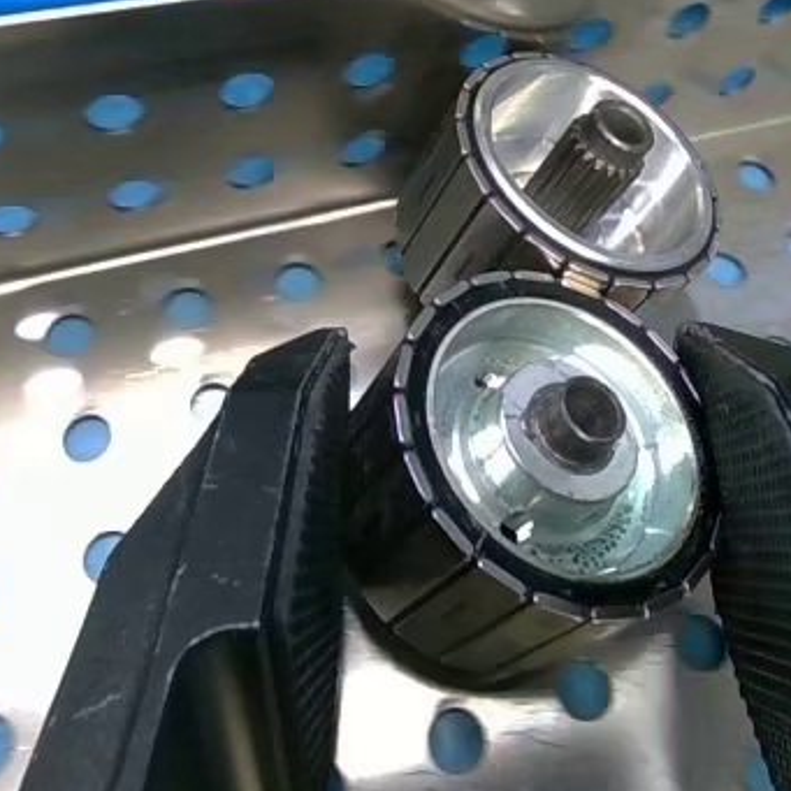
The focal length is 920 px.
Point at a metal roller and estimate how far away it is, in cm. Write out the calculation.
Location: (532, 511)
Opposite edges: (485, 277), (554, 661)
Apparent span = √((554 − 485)² + (661 − 277)²) = 390 px
True span ≈ 3.8 cm
Distance from the camera = focal length × true span / apparent span = 920 × 3.8 / 390 = 9.0 cm
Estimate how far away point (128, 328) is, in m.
0.114
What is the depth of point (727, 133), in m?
0.148
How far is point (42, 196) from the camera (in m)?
0.105
